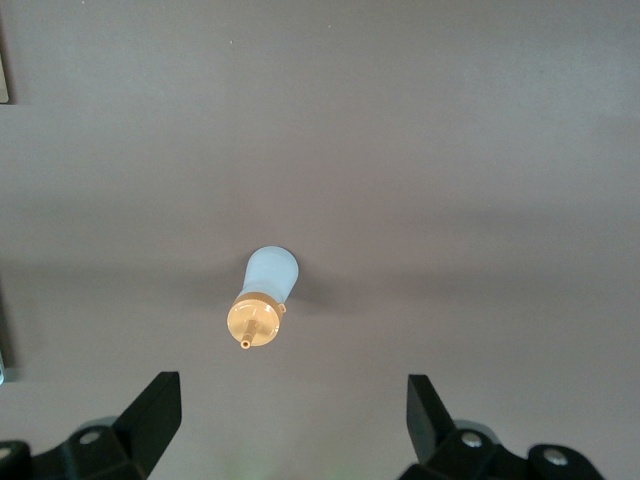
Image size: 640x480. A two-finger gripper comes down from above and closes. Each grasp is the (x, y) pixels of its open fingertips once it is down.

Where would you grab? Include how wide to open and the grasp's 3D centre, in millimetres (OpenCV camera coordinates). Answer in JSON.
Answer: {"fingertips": [[219, 322], [290, 312]], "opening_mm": 74, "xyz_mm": [-69, 78, 394]}

